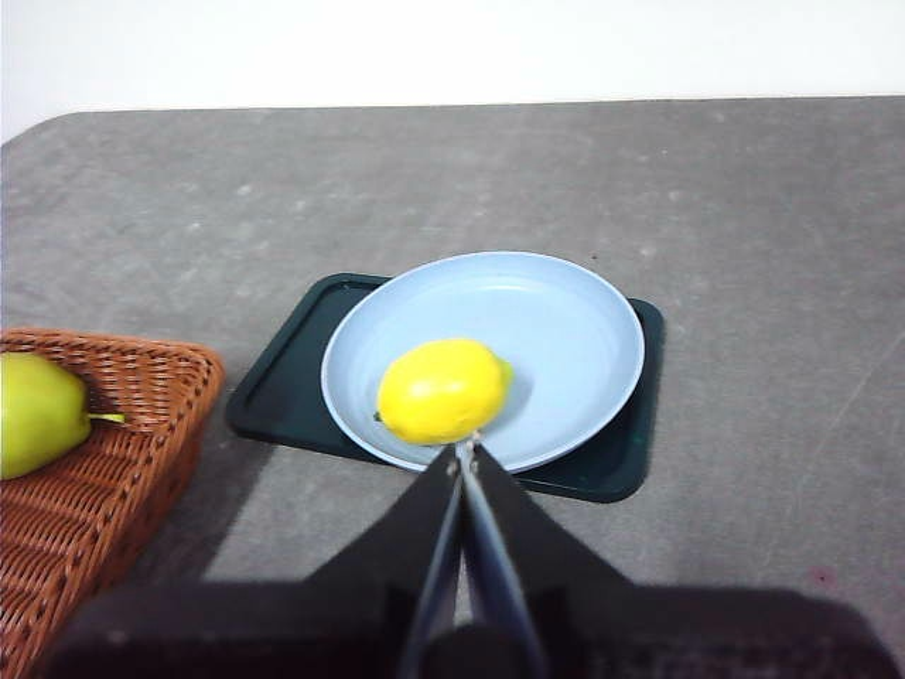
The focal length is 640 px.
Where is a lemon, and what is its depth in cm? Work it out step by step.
Pixel: (444, 388)
Edges: (379, 391), (506, 391)
Size in pixels = 506 - 379 = 127 px
Physical size ≈ 7.0 cm
Distance = focal length × physical size / size in pixels = 640 × 7.0 / 127 = 35.3 cm
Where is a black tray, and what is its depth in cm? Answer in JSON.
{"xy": [277, 406], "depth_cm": 41.6}
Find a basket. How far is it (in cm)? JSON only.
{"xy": [123, 487], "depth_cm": 30.7}
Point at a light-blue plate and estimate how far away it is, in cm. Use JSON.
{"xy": [547, 314], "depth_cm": 43.3}
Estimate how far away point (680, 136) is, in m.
0.62
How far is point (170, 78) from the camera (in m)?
0.84
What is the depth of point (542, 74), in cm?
70.7
